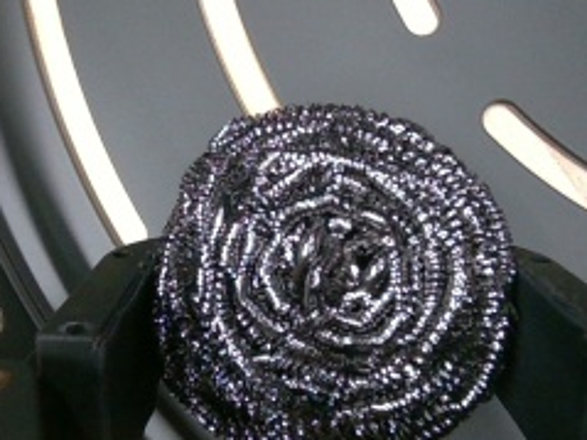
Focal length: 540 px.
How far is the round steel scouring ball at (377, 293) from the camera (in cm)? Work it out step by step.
Actual span: about 4.6 cm
Edge pixels: (161, 273), (503, 305)
Apparent span = sqrt((503 - 161)^2 + (305 - 273)^2) = 343 px
Depth = focal length * actual span / apparent span = 540 * 4.6 / 343 = 7.2 cm
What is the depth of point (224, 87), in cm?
12.3
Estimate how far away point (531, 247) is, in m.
0.12
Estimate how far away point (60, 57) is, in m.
0.13
